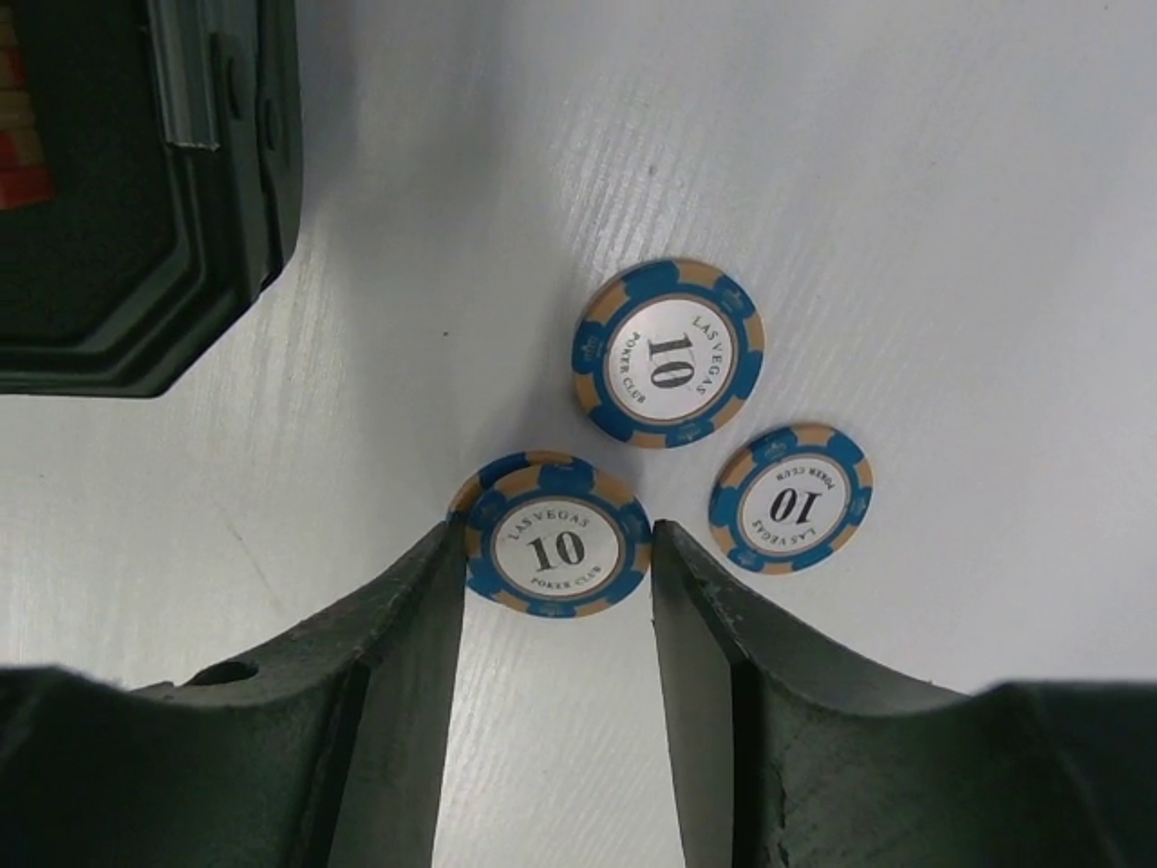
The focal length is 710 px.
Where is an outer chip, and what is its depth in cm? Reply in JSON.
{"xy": [669, 339], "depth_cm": 14.3}
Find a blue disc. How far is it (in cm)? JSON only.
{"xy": [555, 534], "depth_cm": 14.8}
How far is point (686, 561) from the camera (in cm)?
11.7
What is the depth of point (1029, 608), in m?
0.202
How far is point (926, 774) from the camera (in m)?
0.044
